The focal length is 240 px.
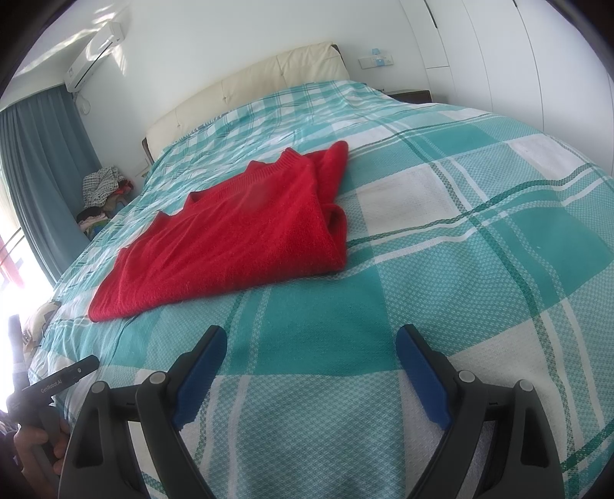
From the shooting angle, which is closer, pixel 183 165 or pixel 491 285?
pixel 491 285

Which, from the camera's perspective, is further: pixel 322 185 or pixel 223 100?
pixel 223 100

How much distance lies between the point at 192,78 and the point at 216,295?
6.431 ft

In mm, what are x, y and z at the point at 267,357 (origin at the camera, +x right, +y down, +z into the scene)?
(-23, 50, 118)

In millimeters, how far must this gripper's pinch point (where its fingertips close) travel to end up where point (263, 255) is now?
62

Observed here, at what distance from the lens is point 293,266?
15.2cm

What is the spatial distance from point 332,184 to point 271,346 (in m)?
0.151

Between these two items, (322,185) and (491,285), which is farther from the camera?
(322,185)

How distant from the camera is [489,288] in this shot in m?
0.094

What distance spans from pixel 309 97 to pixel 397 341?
1.412 m

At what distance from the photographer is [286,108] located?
1.101 meters

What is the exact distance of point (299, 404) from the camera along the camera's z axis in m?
0.094

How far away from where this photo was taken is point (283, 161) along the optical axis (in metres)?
0.300

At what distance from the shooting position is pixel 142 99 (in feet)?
4.171

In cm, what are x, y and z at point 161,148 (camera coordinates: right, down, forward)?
(-117.2, -91.1, 142.2)

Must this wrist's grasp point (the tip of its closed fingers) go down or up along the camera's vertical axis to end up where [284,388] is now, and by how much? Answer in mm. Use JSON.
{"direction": "down", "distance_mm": 22}

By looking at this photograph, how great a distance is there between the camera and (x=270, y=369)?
0.112 meters

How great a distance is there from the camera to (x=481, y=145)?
0.171m

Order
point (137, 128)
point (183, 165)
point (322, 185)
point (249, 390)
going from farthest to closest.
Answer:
point (137, 128), point (183, 165), point (322, 185), point (249, 390)

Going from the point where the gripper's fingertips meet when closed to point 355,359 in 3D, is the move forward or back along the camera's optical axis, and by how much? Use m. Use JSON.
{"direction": "back", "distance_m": 0.023}

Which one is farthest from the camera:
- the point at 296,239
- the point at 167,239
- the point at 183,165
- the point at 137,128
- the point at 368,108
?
the point at 137,128

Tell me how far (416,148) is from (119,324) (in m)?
0.376

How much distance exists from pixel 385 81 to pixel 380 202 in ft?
5.782

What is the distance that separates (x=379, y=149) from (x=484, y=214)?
16.1 cm

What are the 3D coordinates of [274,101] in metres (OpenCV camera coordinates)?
(-0.213, -0.963, 1.144)

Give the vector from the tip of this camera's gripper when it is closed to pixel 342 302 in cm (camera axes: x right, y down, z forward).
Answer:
(1.6, -1.5, 0.2)

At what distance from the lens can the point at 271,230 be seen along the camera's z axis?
0.596 ft
